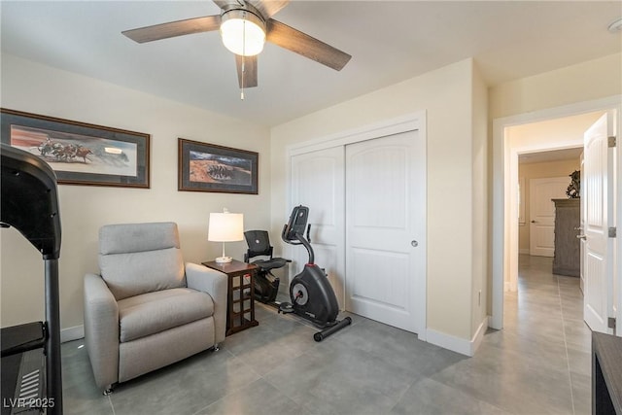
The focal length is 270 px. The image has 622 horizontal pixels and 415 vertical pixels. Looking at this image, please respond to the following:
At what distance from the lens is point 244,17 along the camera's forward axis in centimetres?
131

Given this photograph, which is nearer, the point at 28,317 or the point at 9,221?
the point at 9,221

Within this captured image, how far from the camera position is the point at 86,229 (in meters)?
2.48

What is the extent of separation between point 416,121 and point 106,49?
8.54 ft

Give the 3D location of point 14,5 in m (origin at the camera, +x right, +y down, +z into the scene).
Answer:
(-1.78, -1.21, 1.62)

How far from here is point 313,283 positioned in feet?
8.61

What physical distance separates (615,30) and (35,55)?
428 cm

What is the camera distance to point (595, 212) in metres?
2.52

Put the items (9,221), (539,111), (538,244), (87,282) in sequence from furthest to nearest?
(538,244), (539,111), (87,282), (9,221)

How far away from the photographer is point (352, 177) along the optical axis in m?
3.07

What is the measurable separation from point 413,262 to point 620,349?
63.7 inches

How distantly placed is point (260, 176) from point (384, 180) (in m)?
1.85

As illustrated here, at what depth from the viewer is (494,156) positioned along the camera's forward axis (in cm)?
268

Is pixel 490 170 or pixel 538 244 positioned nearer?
pixel 490 170

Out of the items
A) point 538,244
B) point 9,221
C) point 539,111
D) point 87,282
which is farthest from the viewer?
point 538,244

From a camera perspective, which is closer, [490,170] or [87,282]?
[87,282]

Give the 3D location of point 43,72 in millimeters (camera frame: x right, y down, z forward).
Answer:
(-2286, -1153, 2299)

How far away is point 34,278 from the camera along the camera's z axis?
7.38 ft

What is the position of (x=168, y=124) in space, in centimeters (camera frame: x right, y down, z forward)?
(-158, -92, 299)

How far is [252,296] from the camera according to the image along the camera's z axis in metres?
2.67

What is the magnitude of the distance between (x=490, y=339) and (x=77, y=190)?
3968 mm

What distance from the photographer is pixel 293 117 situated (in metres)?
3.57

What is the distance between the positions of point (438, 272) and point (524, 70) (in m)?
1.92
